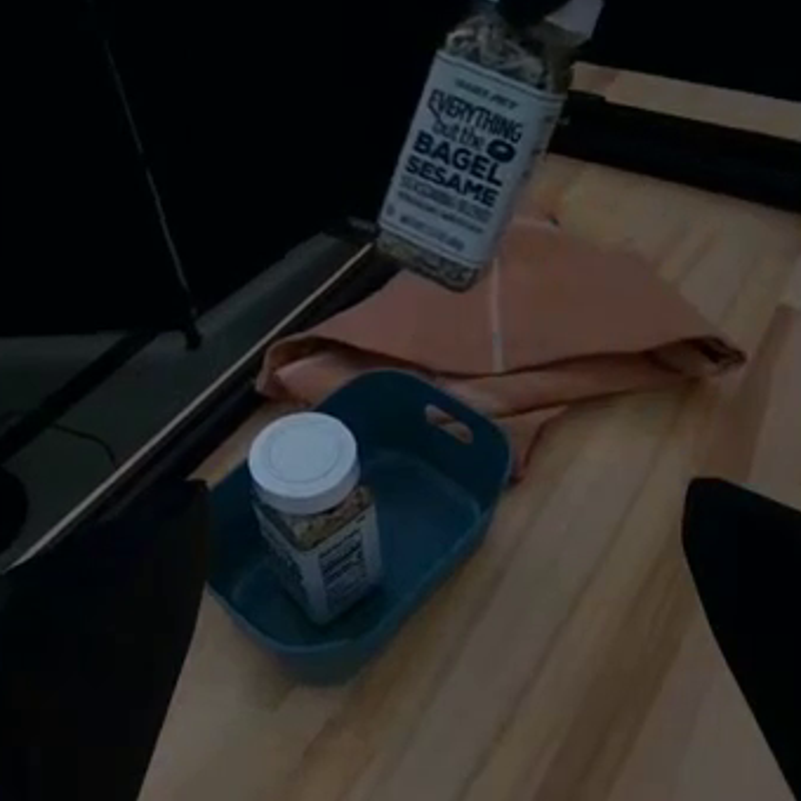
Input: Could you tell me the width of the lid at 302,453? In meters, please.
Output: ~0.044 meters
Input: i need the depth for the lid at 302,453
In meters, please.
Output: ~0.313 meters
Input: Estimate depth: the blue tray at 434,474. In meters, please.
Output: ~0.430 meters
